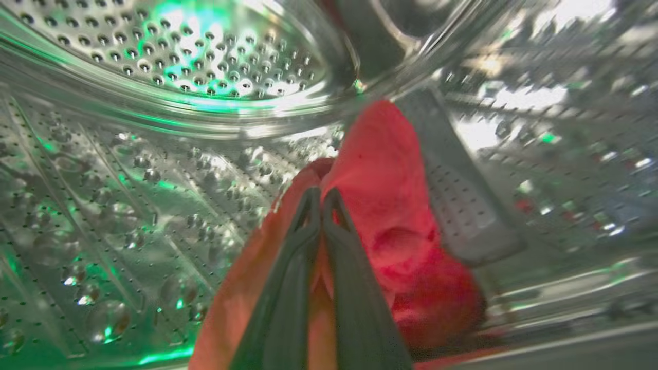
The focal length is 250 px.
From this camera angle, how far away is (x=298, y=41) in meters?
0.28

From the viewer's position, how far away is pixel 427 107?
0.905ft

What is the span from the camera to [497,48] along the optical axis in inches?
10.01

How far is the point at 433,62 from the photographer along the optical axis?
0.30m

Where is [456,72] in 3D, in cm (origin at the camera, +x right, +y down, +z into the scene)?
(14.4, -11.8, 27.8)

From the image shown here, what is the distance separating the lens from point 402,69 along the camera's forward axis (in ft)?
1.03

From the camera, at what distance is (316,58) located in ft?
0.99

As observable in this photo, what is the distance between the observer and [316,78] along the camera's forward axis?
1.055 ft

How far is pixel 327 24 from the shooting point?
0.27m

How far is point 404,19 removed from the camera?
274mm
